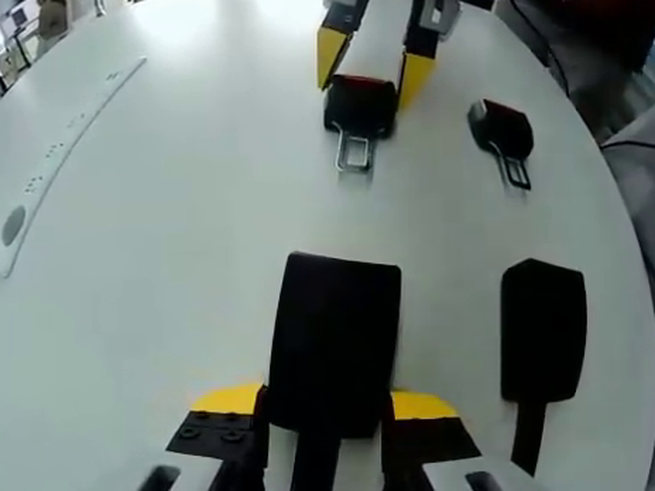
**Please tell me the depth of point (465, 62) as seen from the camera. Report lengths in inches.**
about 10.5 in

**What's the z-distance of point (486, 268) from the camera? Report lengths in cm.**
about 15.6 cm

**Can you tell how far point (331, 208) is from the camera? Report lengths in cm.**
about 16.8 cm

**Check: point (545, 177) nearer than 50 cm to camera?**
yes

